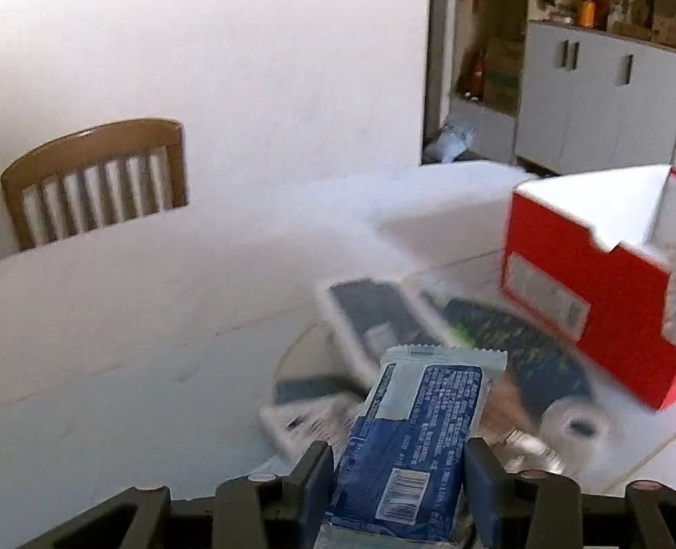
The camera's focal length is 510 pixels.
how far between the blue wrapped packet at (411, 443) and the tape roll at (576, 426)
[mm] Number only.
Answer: 242
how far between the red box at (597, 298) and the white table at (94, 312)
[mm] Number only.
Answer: 453
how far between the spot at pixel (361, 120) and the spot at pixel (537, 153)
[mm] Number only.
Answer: 1556
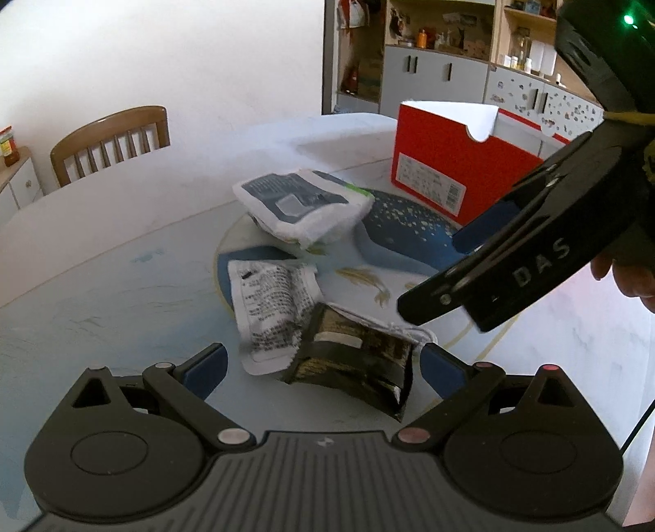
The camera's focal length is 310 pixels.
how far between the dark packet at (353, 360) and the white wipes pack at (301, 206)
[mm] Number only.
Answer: 143
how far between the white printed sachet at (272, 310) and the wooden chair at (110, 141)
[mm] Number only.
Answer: 1064
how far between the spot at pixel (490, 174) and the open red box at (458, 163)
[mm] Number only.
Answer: 39
